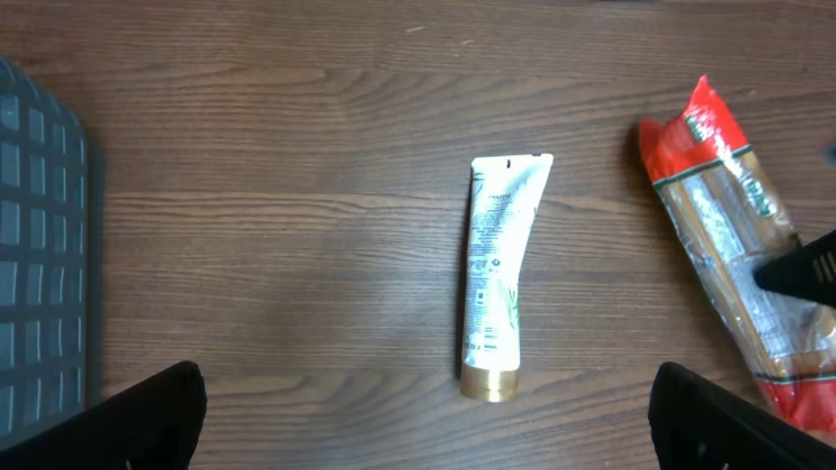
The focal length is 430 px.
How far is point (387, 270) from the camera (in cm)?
38.7
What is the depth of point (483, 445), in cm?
37.5
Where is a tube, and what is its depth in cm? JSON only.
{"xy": [510, 178], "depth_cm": 37.2}
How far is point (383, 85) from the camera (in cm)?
40.7
